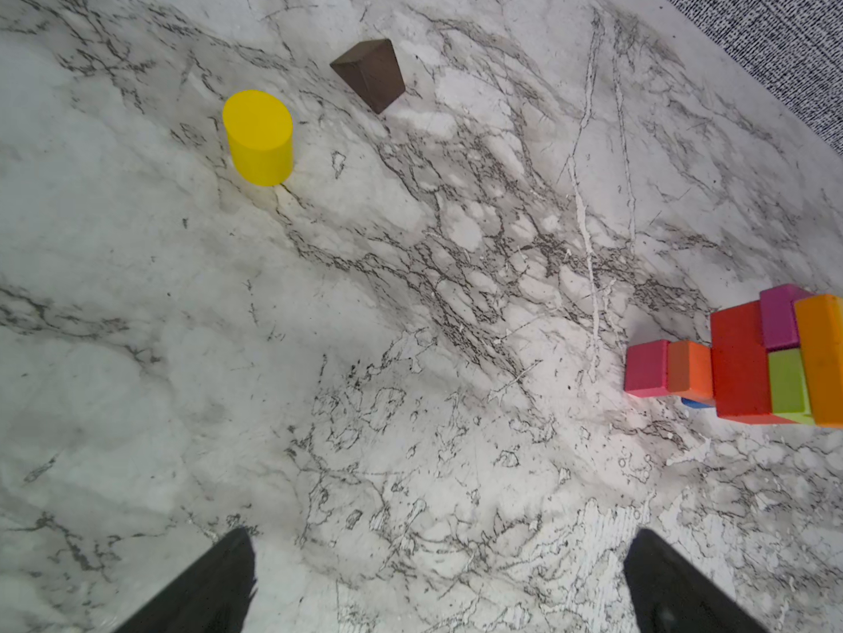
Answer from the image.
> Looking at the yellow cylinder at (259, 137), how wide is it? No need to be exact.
Roughly 3 centimetres
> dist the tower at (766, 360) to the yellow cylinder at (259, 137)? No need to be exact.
Roughly 27 centimetres
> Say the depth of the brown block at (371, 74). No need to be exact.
Roughly 23 centimetres
